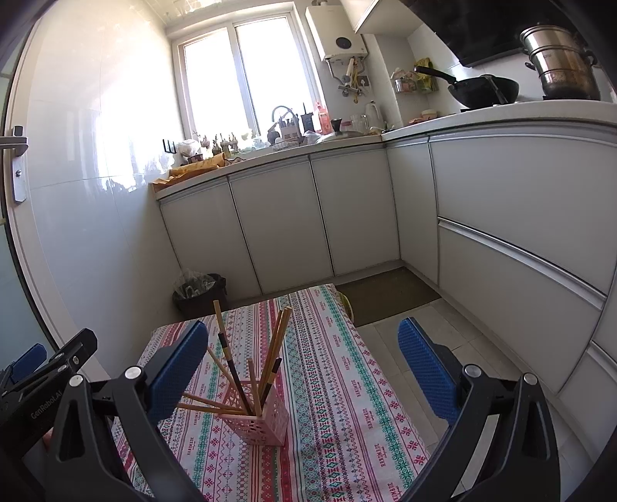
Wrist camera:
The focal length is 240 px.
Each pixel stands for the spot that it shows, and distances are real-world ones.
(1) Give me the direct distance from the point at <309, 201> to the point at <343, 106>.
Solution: 3.0 ft
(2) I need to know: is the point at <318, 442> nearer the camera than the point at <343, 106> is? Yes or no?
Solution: yes
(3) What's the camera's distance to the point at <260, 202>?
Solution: 3.6 ft
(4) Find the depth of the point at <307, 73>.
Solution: 4.7 ft
